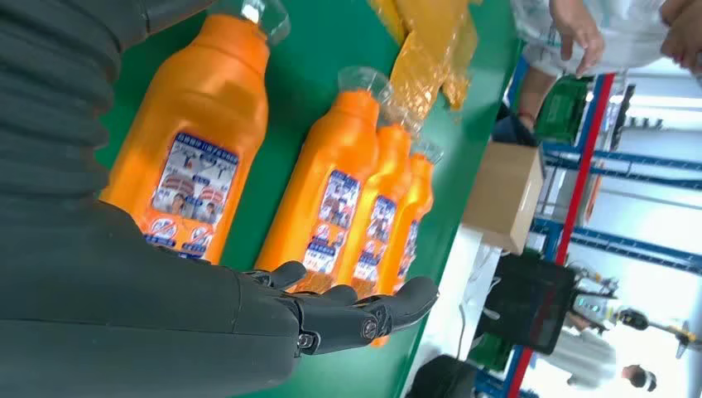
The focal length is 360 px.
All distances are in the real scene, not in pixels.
The estimated distance from the spot at pixel (x=214, y=172) to the spot at pixel (x=569, y=87) is 105.7 in.
Ranking the spot at pixel (x=512, y=194) and the spot at pixel (x=117, y=191) by depth, the farther comes out as the spot at pixel (x=512, y=194).
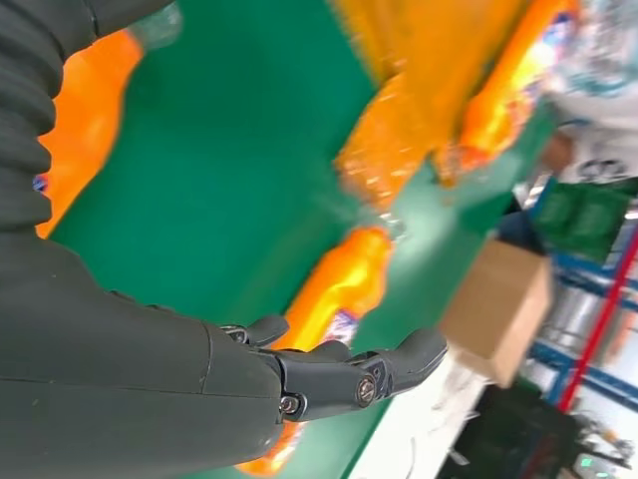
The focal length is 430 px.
The estimated distance from the spot at pixel (x=564, y=429) to the spot at pixel (x=530, y=423) is 5.2 in.
Ranking the spot at pixel (x=401, y=285) and the spot at pixel (x=564, y=429) by depth, the farther comes out as the spot at pixel (x=564, y=429).
